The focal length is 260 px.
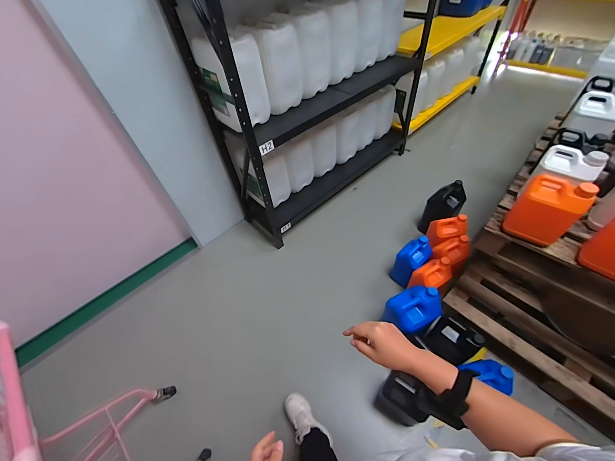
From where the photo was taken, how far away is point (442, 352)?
1.171 metres

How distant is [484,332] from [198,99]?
1879 millimetres

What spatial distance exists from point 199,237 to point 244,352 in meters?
0.846

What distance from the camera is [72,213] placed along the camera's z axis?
1601 millimetres

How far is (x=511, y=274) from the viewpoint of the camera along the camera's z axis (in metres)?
1.526

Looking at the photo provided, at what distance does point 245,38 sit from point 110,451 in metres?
1.876

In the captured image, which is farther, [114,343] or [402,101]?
[402,101]

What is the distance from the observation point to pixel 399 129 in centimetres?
239.3

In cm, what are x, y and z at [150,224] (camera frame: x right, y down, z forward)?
(-112.9, -4.4, 190.0)

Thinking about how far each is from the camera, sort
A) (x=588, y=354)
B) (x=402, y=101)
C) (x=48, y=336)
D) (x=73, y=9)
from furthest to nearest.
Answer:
(x=402, y=101)
(x=48, y=336)
(x=588, y=354)
(x=73, y=9)

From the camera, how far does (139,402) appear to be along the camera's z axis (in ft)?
3.906

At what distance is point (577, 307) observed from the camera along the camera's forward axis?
1.360m

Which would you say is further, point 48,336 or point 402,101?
point 402,101

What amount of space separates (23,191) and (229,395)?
1.579m

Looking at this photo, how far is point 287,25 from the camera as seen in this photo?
4.108ft

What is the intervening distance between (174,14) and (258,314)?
162.9 cm

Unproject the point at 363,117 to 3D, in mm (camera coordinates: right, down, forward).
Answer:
(439, -882, 2056)

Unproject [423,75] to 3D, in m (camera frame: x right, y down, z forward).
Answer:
(0.928, -1.249, 2.119)

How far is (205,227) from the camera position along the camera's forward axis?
1.896 meters

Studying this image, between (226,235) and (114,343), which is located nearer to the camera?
(114,343)

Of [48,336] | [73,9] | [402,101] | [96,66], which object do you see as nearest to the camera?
[73,9]

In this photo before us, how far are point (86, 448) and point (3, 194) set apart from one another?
50.83 inches

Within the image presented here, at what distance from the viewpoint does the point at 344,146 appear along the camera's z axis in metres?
2.073
